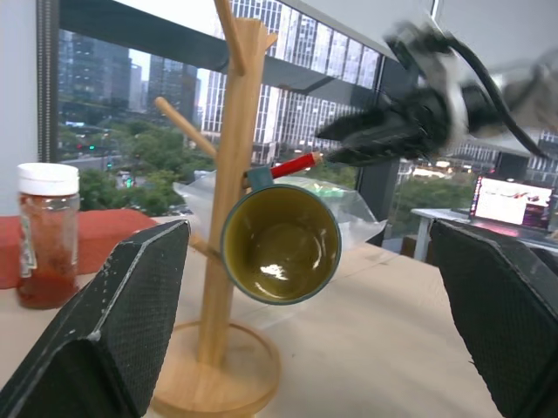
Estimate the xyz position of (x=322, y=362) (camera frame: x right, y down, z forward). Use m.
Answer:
(0.041, 0.145, 0.326)

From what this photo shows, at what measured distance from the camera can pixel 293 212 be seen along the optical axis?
248 mm

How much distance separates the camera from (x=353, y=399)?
28.4 cm

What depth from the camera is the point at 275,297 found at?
8.78 inches

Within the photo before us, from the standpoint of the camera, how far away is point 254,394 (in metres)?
0.265

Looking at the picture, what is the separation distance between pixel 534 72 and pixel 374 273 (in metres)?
0.381

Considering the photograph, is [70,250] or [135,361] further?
[70,250]

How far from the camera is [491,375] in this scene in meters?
0.069

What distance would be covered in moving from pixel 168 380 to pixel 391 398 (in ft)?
0.605

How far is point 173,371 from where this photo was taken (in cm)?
26.9

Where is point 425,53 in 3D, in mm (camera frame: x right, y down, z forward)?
(109, -118, 254)

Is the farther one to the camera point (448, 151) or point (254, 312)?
point (254, 312)

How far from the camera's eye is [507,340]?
0.211ft

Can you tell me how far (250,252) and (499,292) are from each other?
19.8 centimetres

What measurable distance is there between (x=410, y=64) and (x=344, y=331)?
0.281 meters

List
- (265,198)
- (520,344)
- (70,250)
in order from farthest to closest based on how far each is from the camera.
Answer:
(70,250) > (265,198) > (520,344)

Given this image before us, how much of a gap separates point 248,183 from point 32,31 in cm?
62.9

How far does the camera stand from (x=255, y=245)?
25.8 centimetres

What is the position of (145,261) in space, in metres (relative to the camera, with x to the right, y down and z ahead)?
(-0.027, 0.010, 0.070)

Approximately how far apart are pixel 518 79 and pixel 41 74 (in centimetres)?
74.2

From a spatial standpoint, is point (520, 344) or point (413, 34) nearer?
point (520, 344)

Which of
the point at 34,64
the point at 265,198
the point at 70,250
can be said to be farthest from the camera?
the point at 34,64

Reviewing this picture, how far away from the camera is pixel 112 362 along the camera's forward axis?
59 mm
